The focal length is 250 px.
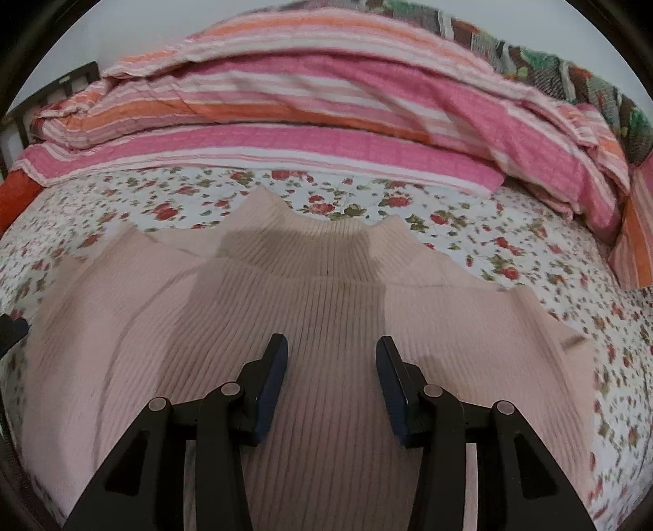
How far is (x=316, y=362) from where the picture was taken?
0.362 feet

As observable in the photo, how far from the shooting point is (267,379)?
0.264ft

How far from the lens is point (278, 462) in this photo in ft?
0.24

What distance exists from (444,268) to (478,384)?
89 mm

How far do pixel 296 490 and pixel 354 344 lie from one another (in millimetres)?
74

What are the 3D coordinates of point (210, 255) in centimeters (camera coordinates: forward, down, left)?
(15.5, -0.7, 7.6)

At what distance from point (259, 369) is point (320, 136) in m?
0.31

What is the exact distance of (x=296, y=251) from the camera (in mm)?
168

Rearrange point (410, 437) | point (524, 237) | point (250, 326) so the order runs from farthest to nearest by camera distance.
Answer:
point (524, 237)
point (250, 326)
point (410, 437)

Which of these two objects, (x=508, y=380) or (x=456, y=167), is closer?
(x=508, y=380)

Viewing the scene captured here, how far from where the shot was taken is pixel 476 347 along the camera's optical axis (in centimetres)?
11.8

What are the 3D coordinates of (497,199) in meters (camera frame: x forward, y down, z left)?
(0.285, -0.096, -0.238)

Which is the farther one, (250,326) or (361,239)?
(361,239)

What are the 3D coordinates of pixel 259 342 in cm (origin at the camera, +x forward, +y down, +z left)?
(11.5, 3.7, 3.3)

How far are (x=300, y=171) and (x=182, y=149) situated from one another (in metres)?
0.20

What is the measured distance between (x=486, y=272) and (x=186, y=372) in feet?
0.74

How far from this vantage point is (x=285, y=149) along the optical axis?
0.29m

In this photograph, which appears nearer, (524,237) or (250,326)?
(250,326)

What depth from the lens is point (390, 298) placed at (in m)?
0.14

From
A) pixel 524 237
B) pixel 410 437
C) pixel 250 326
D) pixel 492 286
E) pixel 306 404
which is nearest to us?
pixel 410 437

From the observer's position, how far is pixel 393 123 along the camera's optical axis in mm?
295

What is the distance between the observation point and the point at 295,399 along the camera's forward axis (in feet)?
0.31

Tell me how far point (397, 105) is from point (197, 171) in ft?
0.88
